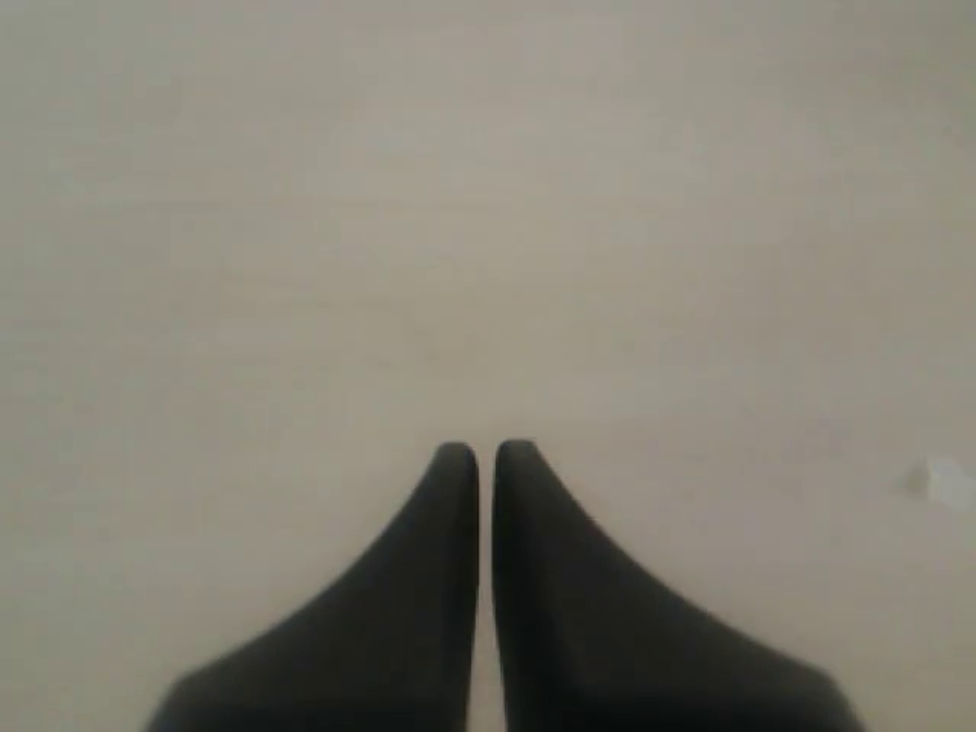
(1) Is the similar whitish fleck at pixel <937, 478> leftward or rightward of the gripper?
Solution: right
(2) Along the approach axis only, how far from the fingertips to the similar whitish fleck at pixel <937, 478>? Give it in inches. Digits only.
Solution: 6
